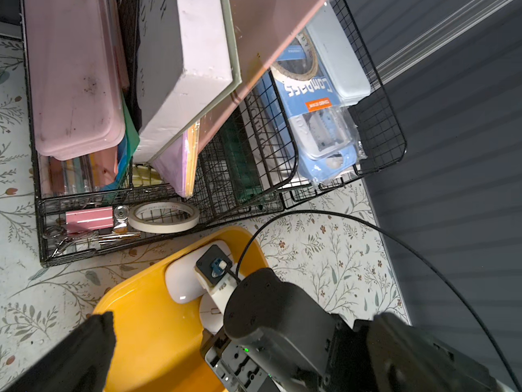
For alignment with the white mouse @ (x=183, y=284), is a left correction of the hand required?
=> Yes.
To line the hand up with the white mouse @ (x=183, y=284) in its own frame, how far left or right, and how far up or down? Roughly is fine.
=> Left: 0.07 m, down: 0.20 m.
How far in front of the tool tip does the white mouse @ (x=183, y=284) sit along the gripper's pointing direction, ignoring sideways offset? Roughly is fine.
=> Approximately 0.20 m.
